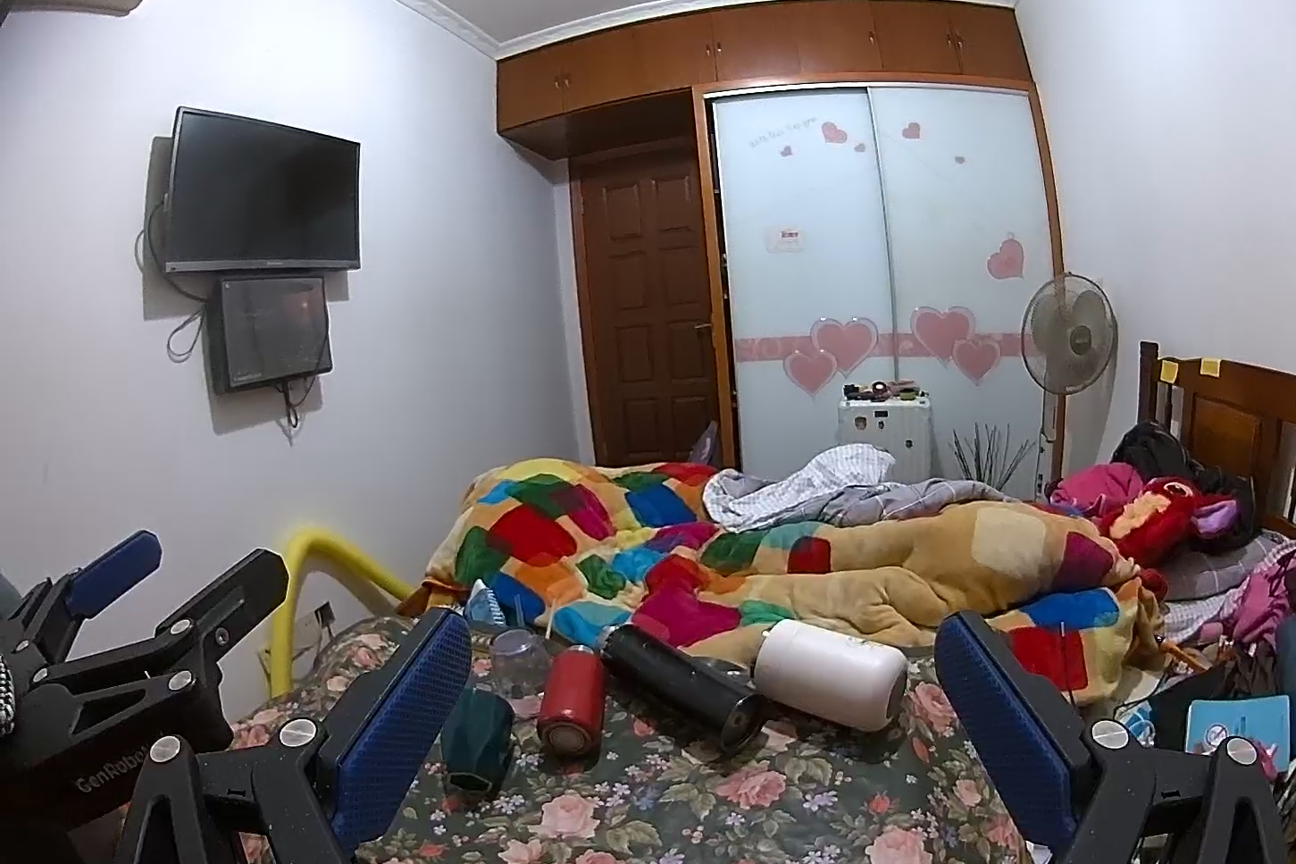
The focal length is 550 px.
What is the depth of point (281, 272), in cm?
111.8
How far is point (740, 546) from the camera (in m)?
1.028
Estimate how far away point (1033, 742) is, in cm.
7.2
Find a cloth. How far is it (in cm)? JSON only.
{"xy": [741, 501], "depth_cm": 124.4}
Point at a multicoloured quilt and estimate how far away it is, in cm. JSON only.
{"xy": [582, 549], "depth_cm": 104.0}
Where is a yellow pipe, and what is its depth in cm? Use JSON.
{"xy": [305, 541], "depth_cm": 123.0}
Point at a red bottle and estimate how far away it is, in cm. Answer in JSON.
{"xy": [572, 703], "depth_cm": 46.2}
